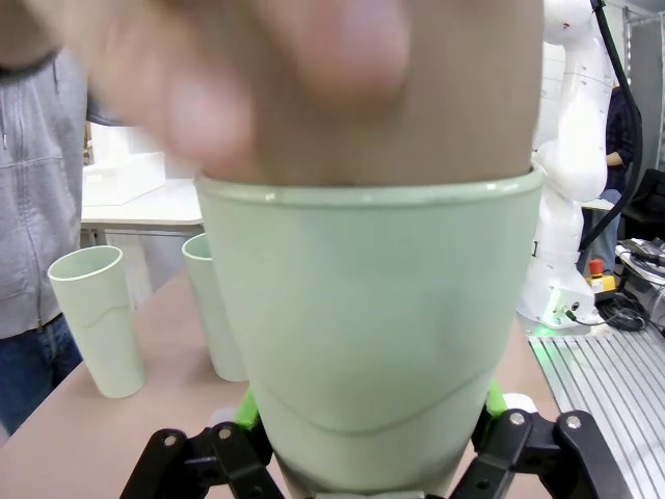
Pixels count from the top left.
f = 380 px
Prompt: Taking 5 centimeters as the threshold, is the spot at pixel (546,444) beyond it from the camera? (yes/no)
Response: Yes

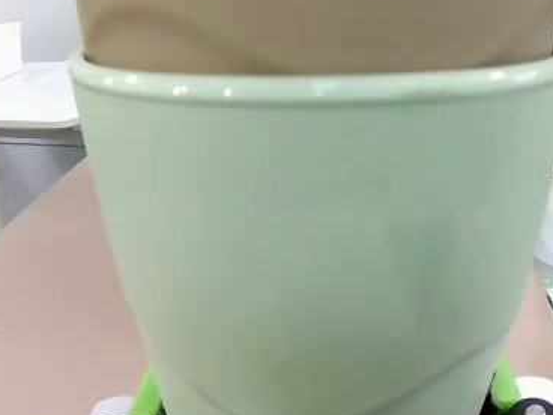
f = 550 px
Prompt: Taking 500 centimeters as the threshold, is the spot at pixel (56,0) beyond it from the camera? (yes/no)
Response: No

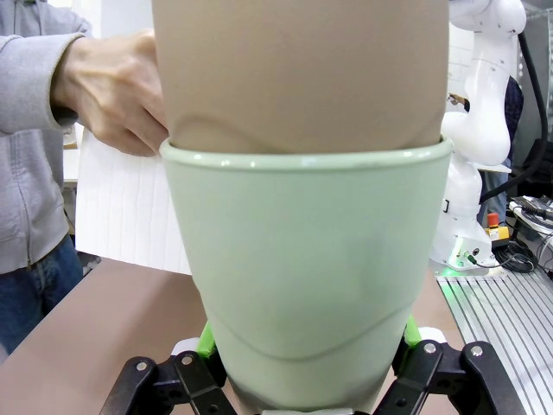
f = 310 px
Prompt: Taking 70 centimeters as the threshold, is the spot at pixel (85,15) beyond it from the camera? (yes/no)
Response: Yes

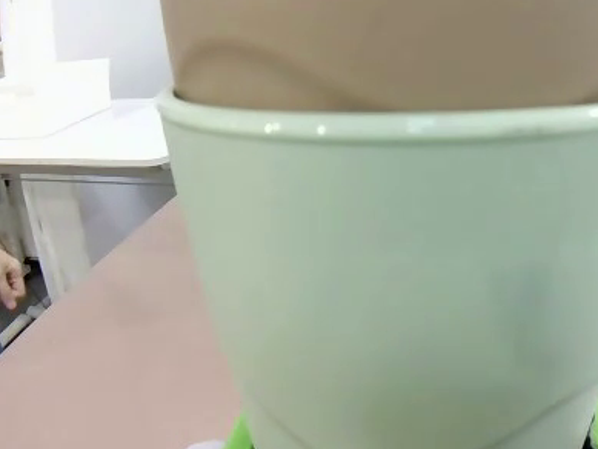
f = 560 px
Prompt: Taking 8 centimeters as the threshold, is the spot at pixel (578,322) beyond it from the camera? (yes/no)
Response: No

